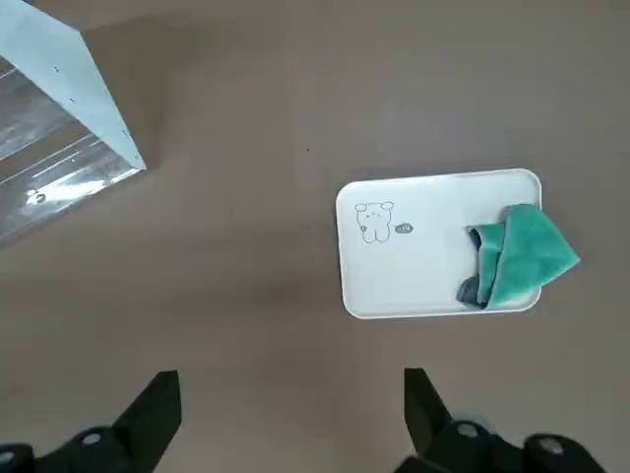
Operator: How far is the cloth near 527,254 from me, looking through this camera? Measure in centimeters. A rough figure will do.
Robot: 55 centimeters
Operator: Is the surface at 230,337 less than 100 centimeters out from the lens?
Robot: yep
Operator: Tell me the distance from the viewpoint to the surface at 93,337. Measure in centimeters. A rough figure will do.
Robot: 68 centimeters
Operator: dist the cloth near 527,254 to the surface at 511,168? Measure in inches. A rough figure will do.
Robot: 5 inches
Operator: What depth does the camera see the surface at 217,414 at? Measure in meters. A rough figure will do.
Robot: 0.68 meters
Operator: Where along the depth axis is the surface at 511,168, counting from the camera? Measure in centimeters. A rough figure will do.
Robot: 57 centimeters
